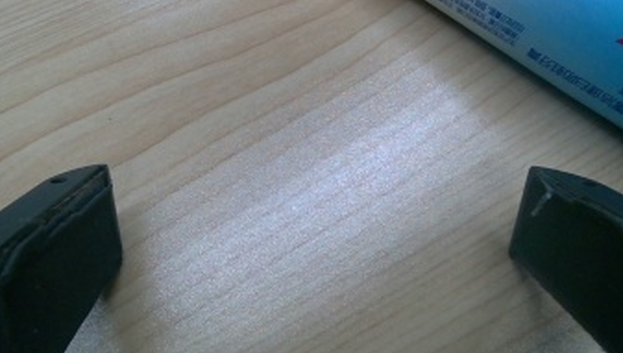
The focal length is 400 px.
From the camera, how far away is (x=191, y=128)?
10.9 centimetres

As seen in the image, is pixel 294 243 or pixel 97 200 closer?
pixel 97 200

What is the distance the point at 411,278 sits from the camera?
0.319ft

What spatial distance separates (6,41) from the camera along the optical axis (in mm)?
116

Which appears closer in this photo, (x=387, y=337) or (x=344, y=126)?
(x=387, y=337)

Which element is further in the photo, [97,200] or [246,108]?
[246,108]

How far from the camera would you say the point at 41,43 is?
117 millimetres

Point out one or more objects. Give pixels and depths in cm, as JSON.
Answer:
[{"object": "toothpaste tube", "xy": [566, 28], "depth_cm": 10.3}]

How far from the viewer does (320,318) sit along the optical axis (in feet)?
0.302

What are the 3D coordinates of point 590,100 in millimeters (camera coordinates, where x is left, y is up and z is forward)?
(-74, 20, 111)

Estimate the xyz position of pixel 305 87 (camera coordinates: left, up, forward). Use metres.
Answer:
(0.002, 0.026, 0.117)

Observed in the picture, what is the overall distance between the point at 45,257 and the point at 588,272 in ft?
0.287

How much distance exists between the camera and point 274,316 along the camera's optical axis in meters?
0.091

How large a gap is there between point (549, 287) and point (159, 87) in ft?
0.350

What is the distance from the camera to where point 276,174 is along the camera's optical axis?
0.105 metres

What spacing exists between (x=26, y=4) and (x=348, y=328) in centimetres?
13.6

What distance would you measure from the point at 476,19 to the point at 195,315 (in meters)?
0.110

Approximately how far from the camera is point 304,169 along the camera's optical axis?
107 mm
